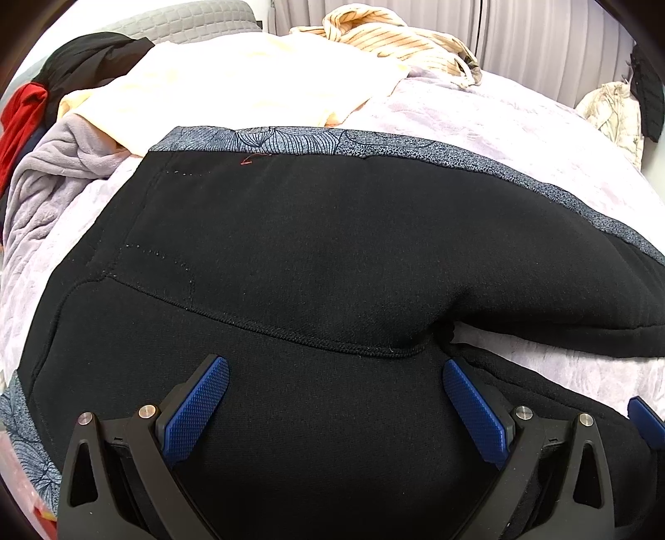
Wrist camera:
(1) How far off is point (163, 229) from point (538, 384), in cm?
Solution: 25.6 centimeters
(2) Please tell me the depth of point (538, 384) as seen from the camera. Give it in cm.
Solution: 9.8 centimeters
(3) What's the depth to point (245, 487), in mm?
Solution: 77 millimeters
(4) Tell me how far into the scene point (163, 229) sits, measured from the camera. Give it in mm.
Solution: 155 millimeters
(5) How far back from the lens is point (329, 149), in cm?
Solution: 18.4 centimeters
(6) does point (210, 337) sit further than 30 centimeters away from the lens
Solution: no
